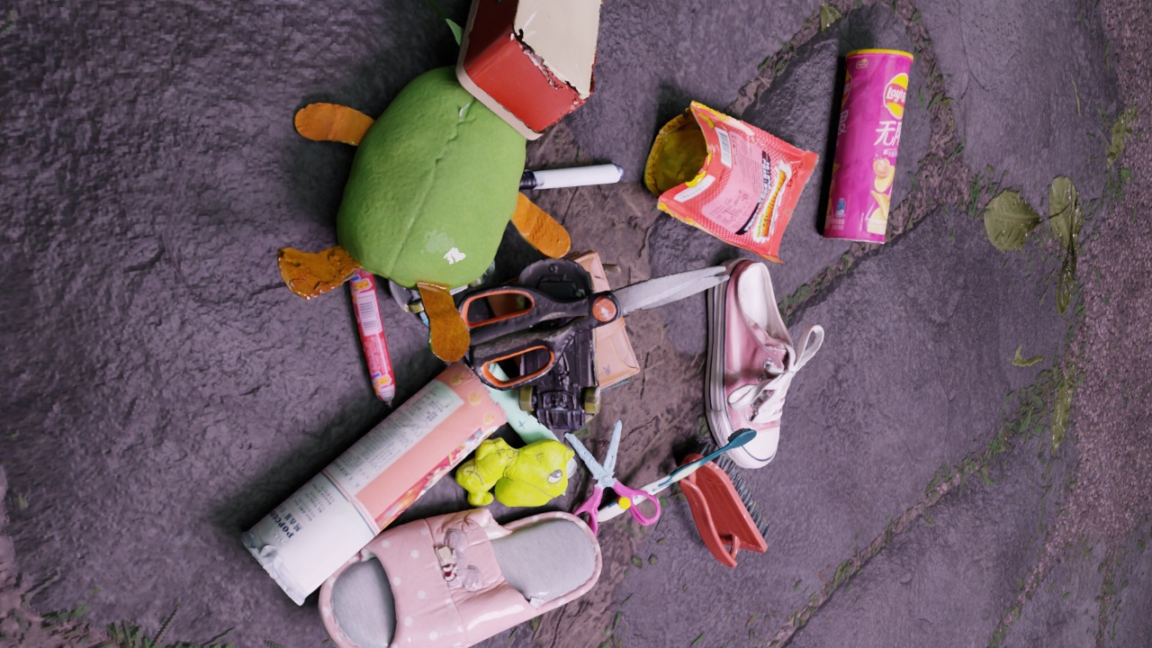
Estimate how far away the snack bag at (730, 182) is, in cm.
84.7
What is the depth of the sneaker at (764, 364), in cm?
88.5
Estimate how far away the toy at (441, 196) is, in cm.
62.4
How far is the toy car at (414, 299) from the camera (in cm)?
68.1
